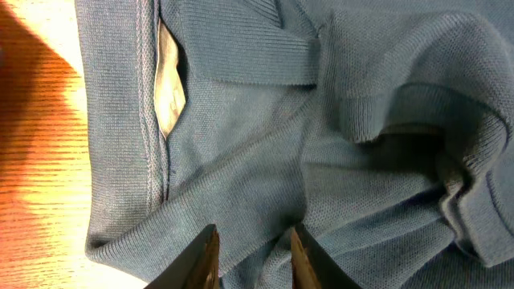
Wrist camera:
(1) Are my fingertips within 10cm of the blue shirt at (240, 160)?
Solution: Yes
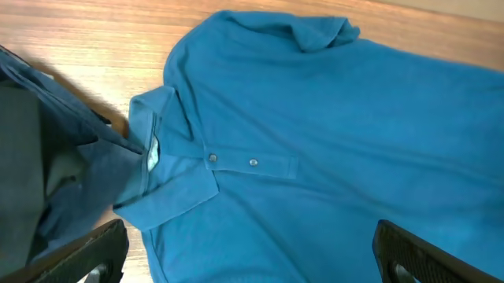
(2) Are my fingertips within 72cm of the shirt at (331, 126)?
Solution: Yes
